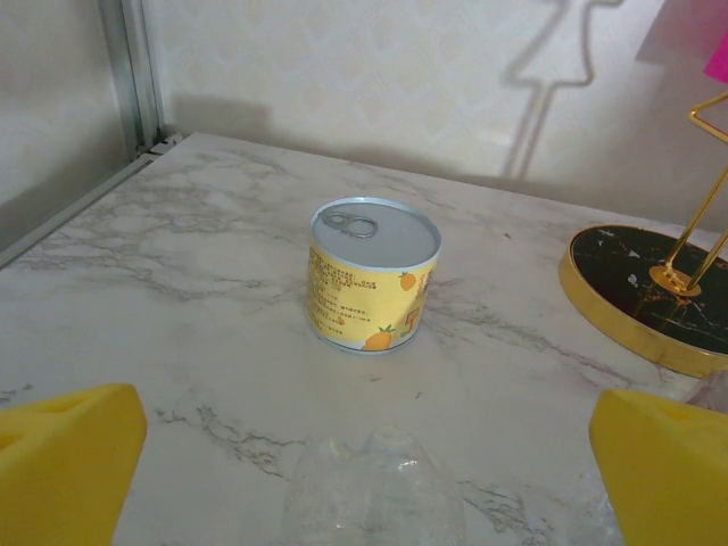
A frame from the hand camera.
Using depth, how far is the short yellow cup located at (372, 275) from point (615, 284) in centimetres? Reply in plain English. Answer: A string stretched from the short yellow cup located at (372, 275) to point (615, 284) would measure 19.5cm.
Which one is less deep in the scene, the short yellow cup located at (372, 275) or point (489, 226)? Reply in plain English. Answer: Looking at the short yellow cup located at (372, 275) and point (489, 226), what sits nearer the lens is the short yellow cup located at (372, 275).
please estimate depth for point (615, 284)
Measure in centimetres. Reply in plain English. Answer: The camera depth at point (615, 284) is 31.4cm.
